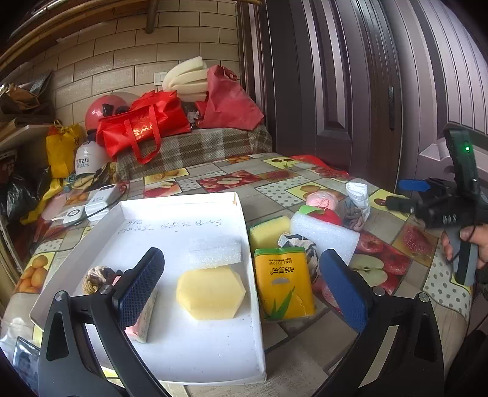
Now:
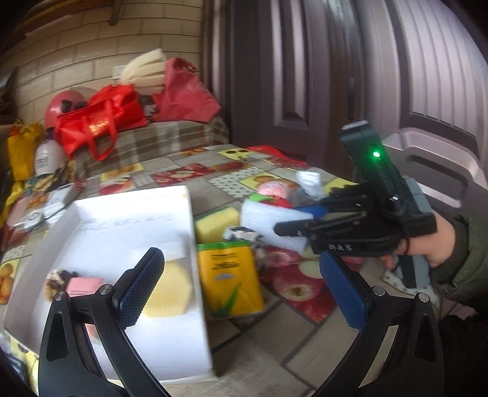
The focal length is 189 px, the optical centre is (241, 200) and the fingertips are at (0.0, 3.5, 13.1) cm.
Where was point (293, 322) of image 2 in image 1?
[339, 328]
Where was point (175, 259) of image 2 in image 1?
[230, 264]
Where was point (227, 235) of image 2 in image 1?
[282, 242]
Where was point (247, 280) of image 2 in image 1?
[301, 285]
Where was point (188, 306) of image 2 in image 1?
[239, 310]
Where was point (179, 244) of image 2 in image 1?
[234, 249]
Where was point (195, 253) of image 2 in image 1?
[250, 258]
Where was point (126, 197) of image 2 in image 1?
[173, 201]
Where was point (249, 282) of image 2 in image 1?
[303, 287]
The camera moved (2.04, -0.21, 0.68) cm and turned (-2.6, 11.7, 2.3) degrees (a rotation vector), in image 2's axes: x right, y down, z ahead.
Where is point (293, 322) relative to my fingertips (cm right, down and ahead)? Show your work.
Same point in image 1: (339, 328)
Lens distortion: too large to triangulate
Estimated depth ≈ 14.7 cm
Right of the camera ≈ 4.9 cm
Down from the camera ≈ 11.6 cm
From the fingertips = (right, down, depth) − fingertips = (4.9, 11.6, 14.7) − (0.0, 3.5, 13.1) = (4.9, 8.1, 1.6) cm
If I closed now, would that point be between the fingertips? no
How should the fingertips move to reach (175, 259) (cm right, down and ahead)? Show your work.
Same point in image 1: (230, 264)
Lens distortion: too large to triangulate
Estimated depth ≈ 17.3 cm
Right of the camera ≈ -6.5 cm
Down from the camera ≈ 5.9 cm
From the fingertips = (right, down, depth) − fingertips = (-6.5, 5.9, 17.3) − (0.0, 3.5, 13.1) = (-6.5, 2.4, 4.2) cm
If I closed now, would that point be between the fingertips? no
